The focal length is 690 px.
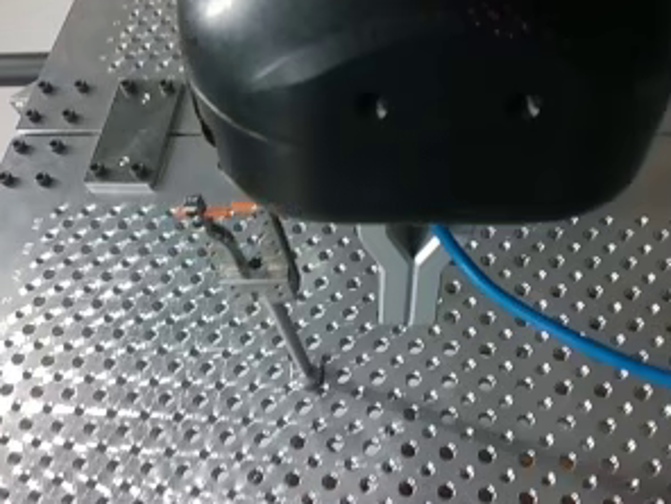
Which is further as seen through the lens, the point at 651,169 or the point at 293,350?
the point at 651,169

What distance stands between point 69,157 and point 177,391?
8.35 inches

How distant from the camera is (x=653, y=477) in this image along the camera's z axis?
334 mm

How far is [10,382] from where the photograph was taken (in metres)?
0.418

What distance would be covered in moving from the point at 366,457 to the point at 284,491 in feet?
0.151

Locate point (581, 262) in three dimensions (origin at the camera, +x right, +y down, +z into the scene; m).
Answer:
(0.145, 0.006, 0.403)

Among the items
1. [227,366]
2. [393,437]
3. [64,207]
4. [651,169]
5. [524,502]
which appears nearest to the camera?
[524,502]

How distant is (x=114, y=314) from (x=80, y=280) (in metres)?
0.038

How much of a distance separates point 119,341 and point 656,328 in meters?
0.312

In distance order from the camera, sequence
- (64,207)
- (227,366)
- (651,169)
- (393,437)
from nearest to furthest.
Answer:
1. (393,437)
2. (227,366)
3. (651,169)
4. (64,207)

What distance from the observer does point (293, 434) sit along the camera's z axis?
0.373 m

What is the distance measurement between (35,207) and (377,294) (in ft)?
0.829

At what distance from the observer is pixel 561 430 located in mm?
352

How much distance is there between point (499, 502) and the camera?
338mm

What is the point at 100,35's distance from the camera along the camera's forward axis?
1.902 feet

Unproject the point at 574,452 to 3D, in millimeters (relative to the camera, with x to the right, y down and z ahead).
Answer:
(122, 102, 345)

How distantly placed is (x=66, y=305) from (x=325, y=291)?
166 mm

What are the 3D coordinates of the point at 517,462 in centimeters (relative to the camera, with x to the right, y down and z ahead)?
(9.4, 10.8, 34.7)

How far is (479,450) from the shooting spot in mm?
354

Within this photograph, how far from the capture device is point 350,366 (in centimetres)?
39.0

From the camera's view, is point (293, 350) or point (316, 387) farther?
point (316, 387)

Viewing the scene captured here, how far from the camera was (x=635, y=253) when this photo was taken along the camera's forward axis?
15.78 inches
